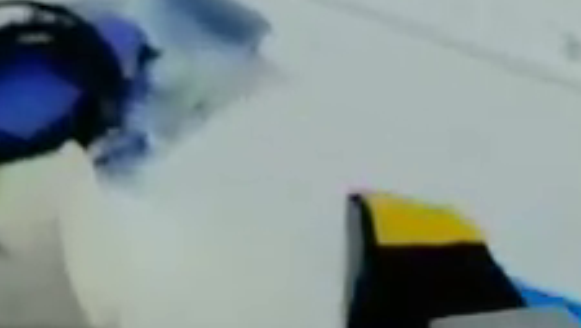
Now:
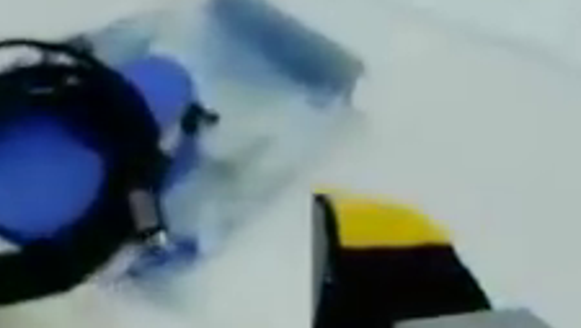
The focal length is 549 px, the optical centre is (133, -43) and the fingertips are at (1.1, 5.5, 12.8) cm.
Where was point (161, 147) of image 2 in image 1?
[121, 70]
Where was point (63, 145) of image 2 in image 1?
[48, 75]
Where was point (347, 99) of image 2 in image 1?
[254, 49]
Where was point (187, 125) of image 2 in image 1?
[140, 59]
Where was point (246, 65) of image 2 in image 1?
[184, 23]
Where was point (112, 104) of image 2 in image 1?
[86, 46]
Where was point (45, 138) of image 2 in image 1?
[35, 70]
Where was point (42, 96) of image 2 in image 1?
[32, 43]
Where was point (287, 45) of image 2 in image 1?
[216, 11]
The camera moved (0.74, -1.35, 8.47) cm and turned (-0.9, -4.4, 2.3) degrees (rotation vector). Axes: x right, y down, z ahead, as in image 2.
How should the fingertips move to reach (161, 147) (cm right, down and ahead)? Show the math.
Match in image 1: (121, 70)
Lens distortion: small
Corrected for the turn = (121, 70) rotated by (0.9, 4.4, -2.3) degrees = (168, 61)
Parallax in y = 61 - 147 = -86 px
Pixels from centre = 61 - (-43) = 104 px
Depth = (focal length × move down - pixels from centre × move ahead) / parallax = (549 × (-1.35) - 104 × 8.47) / (-86) = (-741.15 - 880.88) / (-86) = -1622.03 / (-86) = 18.9 cm
Right of the camera ≈ 1.0 cm
Down from the camera ≈ 6.8 cm
Offset = (right, down, depth) - fingertips = (1.0, 6.8, 18.9) - (1.1, 5.5, 12.8) = (-0.1, 1.3, 6.1) cm
Is that point where the fingertips would close? no
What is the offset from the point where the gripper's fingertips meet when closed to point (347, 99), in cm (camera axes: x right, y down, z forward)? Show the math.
Match in image 1: (254, 49)
Lens distortion: too large to triangulate
Estimated depth ≈ 18.8 cm
Right of the camera ≈ 7.9 cm
Down from the camera ≈ 5.3 cm
Offset = (right, down, depth) - fingertips = (7.9, 5.3, 18.8) - (1.1, 5.5, 12.8) = (6.8, -0.2, 6.0) cm
Is that point where the fingertips would close? no
